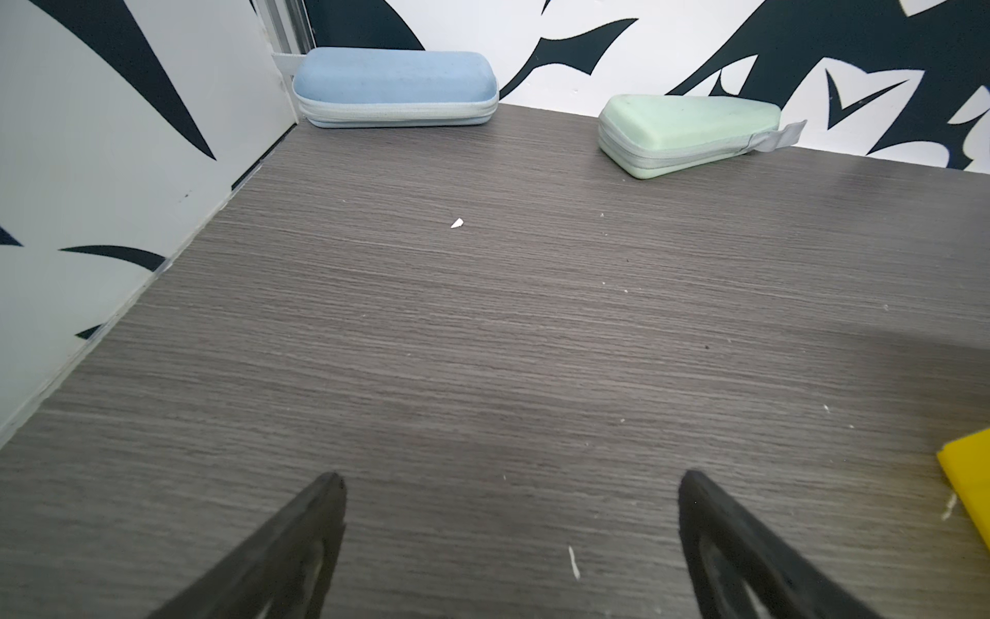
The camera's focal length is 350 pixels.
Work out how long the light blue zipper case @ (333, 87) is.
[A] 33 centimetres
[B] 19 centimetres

B

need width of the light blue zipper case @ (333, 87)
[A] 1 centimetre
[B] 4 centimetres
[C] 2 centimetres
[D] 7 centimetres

D

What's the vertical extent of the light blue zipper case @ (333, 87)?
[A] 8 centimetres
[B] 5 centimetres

B

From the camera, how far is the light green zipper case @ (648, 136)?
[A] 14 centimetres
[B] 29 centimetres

B

